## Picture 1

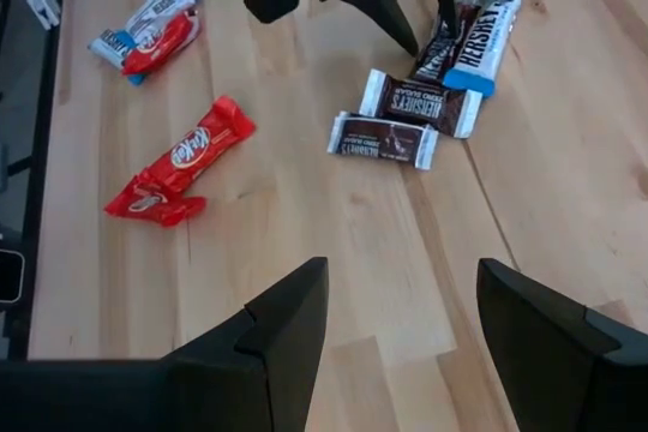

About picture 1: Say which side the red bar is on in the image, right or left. Left
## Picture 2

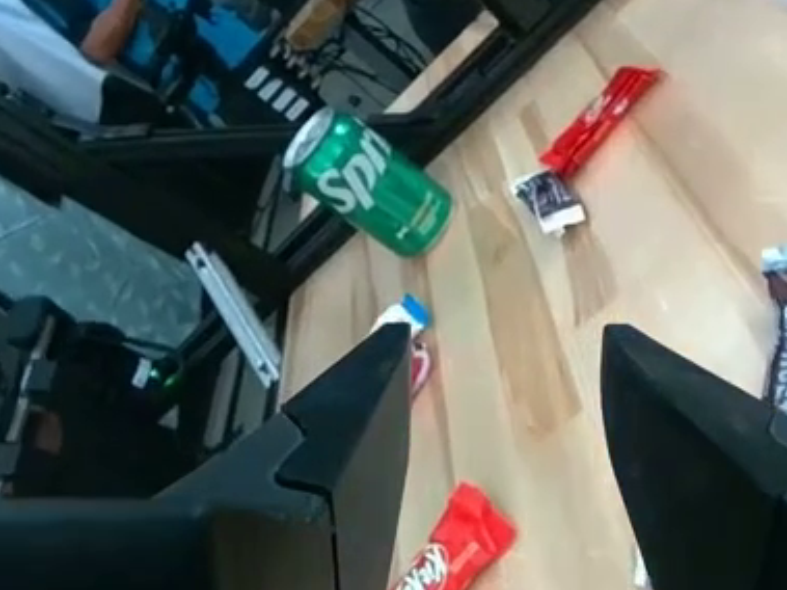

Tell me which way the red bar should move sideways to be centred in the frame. Left
